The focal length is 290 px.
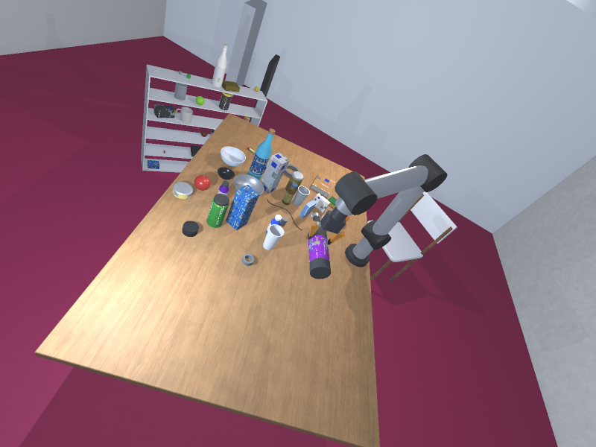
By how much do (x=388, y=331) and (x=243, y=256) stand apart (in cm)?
176.2

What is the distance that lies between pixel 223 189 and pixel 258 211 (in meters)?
0.215

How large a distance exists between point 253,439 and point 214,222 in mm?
1227

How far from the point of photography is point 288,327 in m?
1.119

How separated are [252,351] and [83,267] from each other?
56.61 inches

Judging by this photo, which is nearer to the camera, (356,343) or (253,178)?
(356,343)

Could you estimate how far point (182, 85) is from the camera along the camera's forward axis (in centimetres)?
224.7

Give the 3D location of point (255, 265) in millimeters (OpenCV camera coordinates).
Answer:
(-182, 179, 1246)

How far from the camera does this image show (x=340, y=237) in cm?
113.3

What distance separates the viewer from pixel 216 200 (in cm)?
118.8

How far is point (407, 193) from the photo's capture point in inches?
46.67

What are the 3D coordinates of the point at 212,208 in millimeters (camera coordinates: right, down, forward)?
(-353, -63, 1214)

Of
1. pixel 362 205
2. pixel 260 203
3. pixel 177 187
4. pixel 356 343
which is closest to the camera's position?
pixel 362 205

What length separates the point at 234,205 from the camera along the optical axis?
1268mm

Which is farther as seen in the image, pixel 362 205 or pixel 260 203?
pixel 260 203

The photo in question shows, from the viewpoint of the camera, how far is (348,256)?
1.496 metres

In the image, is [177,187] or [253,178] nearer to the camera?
[177,187]

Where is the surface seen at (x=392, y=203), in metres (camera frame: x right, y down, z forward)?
(0.408, -0.085, 1.259)

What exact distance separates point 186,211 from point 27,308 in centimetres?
111.8

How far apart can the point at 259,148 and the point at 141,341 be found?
1002 millimetres

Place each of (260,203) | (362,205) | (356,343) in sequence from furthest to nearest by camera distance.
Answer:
(260,203), (356,343), (362,205)

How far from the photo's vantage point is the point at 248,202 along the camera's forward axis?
1212mm

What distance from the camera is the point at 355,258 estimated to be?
58.33 inches
